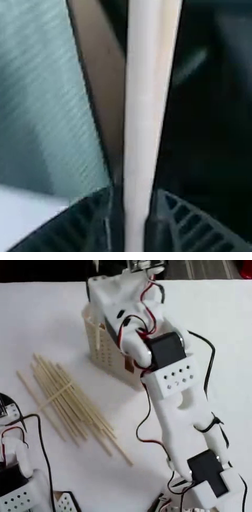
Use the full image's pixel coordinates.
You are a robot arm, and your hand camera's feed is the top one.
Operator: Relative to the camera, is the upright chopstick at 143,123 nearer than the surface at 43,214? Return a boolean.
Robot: True
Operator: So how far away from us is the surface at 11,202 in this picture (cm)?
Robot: About 56.8 centimetres
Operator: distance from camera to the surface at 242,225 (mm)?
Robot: About 851 millimetres
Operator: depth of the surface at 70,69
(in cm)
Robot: About 117.4 centimetres
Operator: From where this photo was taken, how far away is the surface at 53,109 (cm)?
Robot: About 114.2 centimetres
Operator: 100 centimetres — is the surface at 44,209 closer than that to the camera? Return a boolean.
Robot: True
